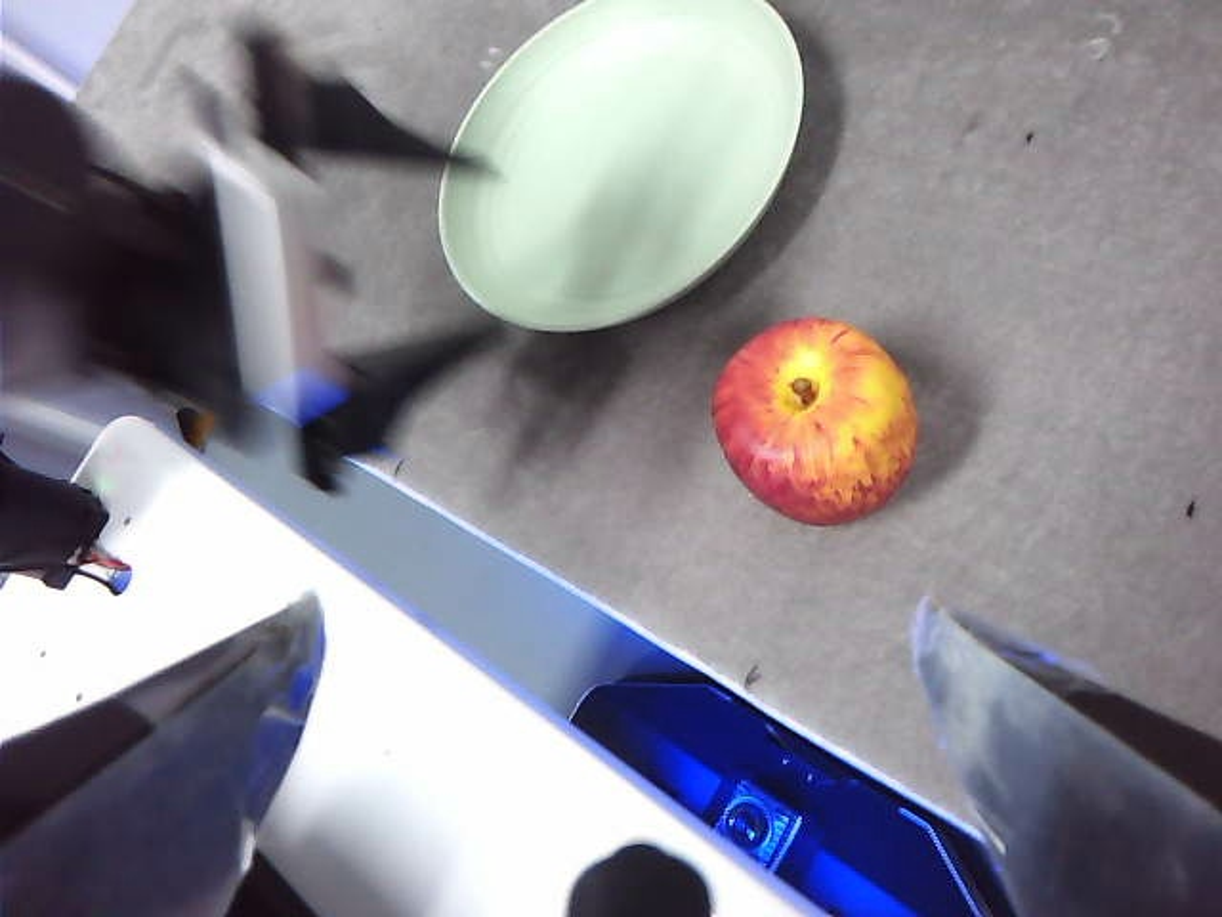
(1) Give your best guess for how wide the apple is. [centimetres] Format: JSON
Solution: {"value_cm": 7.5}
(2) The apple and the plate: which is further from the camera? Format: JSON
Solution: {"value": "plate"}
